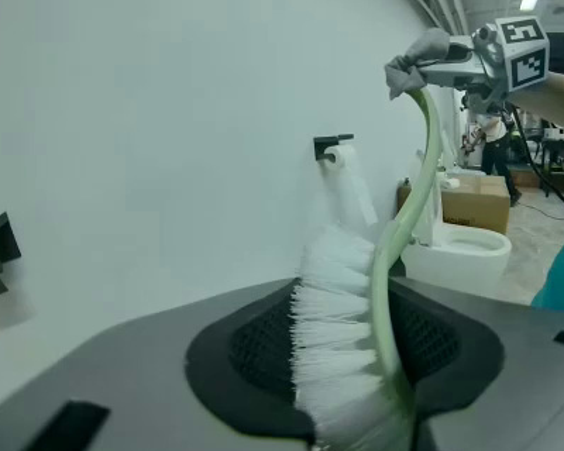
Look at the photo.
How far away from the viewer does point column 306, row 151 sit? -> It's roughly 82.2 centimetres from the lens.
what depth is point column 162, row 175 at -> Looks like 53.9 centimetres.
Guess how far point column 357, row 57 is from the lens. -> Roughly 88.0 centimetres from the viewpoint.
Of the two, point column 370, row 44 and point column 199, row 278, which is closest to the camera? -> Point column 199, row 278 is in front.
Need depth of point column 236, row 75 from the camera. -> Depth: 56.9 centimetres.
Please compute the straight-line distance between point column 306, row 151 and point column 162, row 175. -> Approximately 52.9 centimetres.
What distance separates point column 368, row 44 from the camera? -> Approximately 91.7 centimetres.
